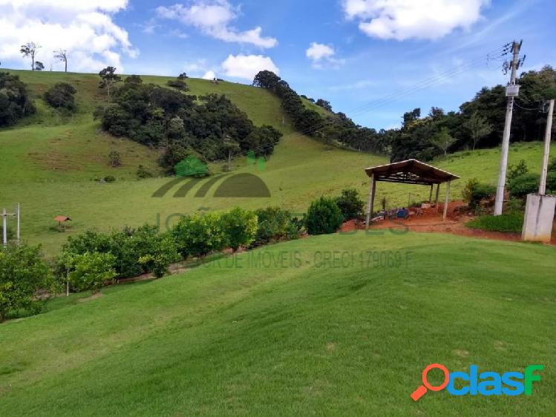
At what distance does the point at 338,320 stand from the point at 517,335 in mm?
2530

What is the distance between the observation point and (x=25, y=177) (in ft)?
146

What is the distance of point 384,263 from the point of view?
10450mm

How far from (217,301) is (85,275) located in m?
6.03

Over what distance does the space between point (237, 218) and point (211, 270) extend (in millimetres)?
4499

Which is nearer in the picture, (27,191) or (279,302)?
(279,302)

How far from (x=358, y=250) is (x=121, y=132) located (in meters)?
58.8

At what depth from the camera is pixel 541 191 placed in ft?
48.3

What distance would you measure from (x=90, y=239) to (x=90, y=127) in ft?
184

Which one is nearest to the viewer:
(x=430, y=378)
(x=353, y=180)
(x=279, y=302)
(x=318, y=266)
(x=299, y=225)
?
(x=430, y=378)

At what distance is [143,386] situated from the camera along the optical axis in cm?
502

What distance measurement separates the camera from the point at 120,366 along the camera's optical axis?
6319mm

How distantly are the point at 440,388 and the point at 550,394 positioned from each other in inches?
44.0

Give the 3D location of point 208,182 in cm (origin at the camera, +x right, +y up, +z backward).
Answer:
(-867, 331, -4760)

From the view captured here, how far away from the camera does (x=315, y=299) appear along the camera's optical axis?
25.9 feet

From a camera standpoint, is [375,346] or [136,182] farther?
[136,182]

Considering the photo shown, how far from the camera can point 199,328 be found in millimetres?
7900

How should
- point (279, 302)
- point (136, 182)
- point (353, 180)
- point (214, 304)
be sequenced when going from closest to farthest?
1. point (279, 302)
2. point (214, 304)
3. point (353, 180)
4. point (136, 182)

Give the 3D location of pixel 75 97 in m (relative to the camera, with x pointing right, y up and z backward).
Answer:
(-42.49, 23.28, -79.48)

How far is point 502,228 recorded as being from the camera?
1538cm

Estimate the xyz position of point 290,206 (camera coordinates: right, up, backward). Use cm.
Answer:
(105, 15, -3136)

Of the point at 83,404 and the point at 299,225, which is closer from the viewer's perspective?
the point at 83,404

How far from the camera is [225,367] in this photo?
196 inches
